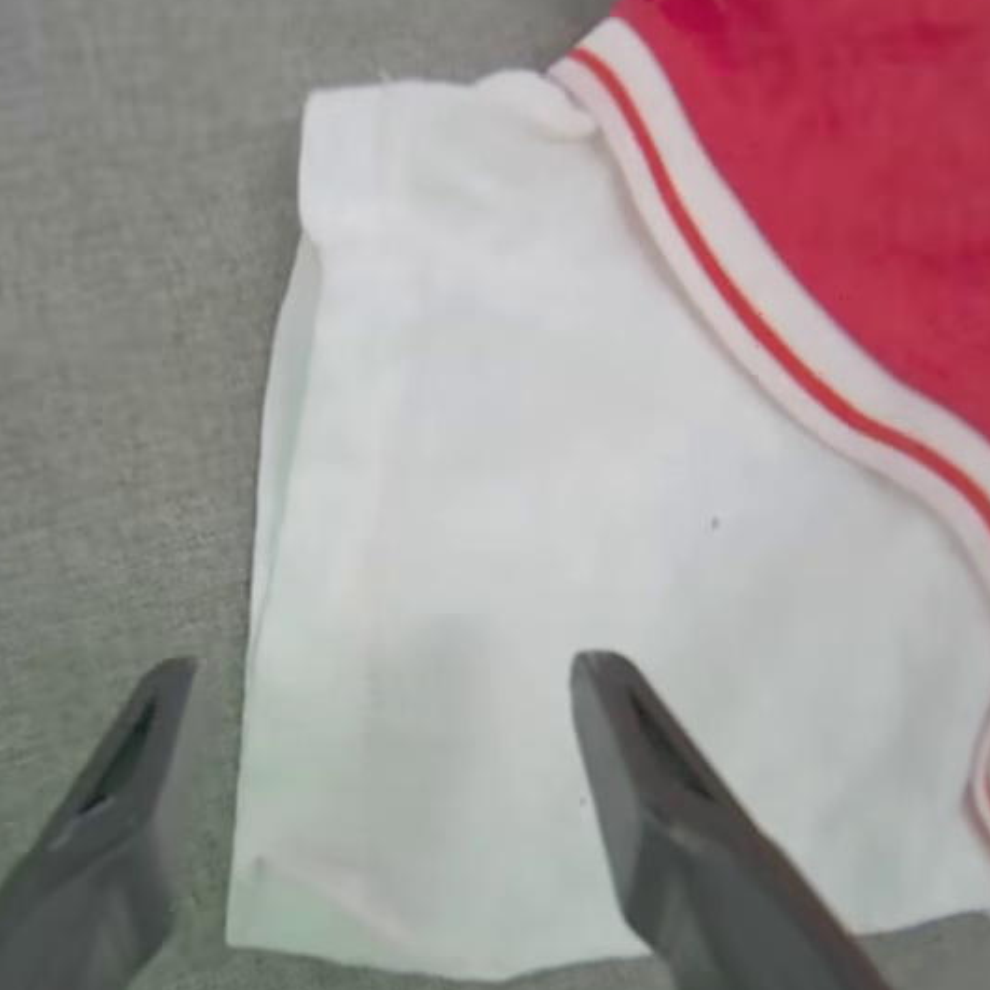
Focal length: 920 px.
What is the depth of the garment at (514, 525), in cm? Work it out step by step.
True size: about 10.2 cm
Edge pixels: (255, 545), (904, 495)
Size in the image = sqrt((904 - 255)^2 + (545 - 495)^2) = 651 px
Depth = focal length * true size / size in the image = 920 * 10.2 / 651 = 14.4 cm
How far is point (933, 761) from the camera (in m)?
0.143
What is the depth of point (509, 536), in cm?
13.5
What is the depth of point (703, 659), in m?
0.138
